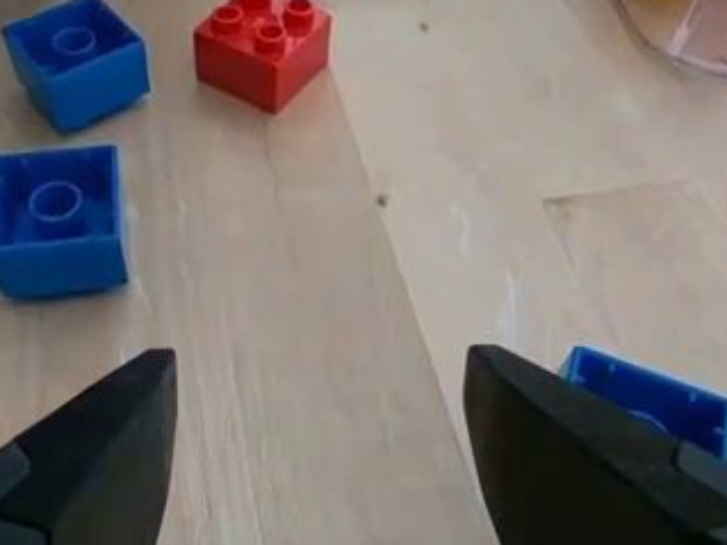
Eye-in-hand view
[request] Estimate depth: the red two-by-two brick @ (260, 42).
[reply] About 8.5 inches.
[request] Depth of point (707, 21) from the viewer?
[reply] Point (707, 21) sits about 11.1 inches away.
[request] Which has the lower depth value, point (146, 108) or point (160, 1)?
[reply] Point (146, 108) sits closer.
